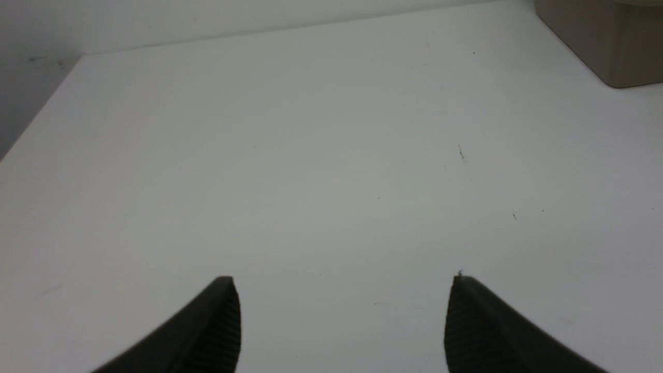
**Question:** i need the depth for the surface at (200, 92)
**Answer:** About 47.0 centimeters.

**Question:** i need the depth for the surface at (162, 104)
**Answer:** About 46.1 centimeters.

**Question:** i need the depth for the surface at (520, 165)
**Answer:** About 33.9 centimeters.

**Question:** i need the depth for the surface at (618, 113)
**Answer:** About 37.0 centimeters.

